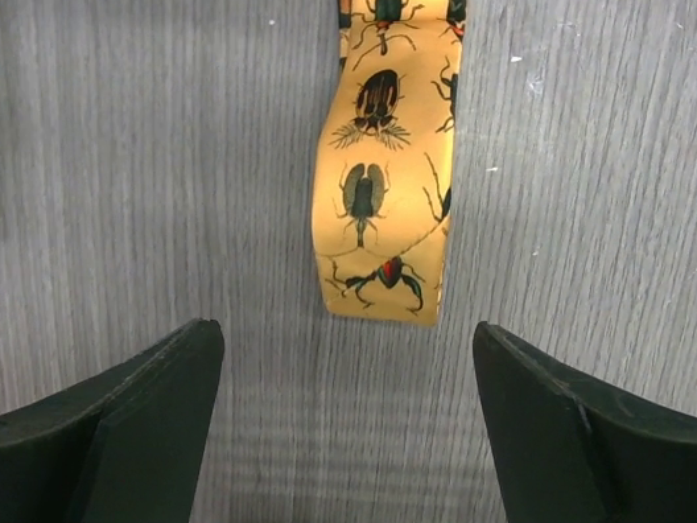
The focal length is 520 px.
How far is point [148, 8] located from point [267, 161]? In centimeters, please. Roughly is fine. Around 6cm, point to point.
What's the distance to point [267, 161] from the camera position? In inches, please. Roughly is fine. Maybe 7in.
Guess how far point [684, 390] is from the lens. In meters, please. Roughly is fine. Maybe 0.18m.
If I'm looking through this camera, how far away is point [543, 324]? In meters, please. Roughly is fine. The camera is 0.18m from point [543, 324].
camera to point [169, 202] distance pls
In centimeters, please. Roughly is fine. It's roughly 18cm from the lens.
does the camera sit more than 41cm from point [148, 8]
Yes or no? no
